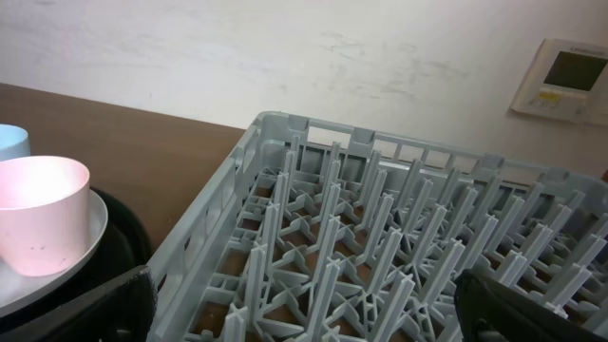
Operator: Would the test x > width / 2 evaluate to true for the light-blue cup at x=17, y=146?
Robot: no
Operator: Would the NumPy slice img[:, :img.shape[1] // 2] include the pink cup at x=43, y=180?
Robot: yes
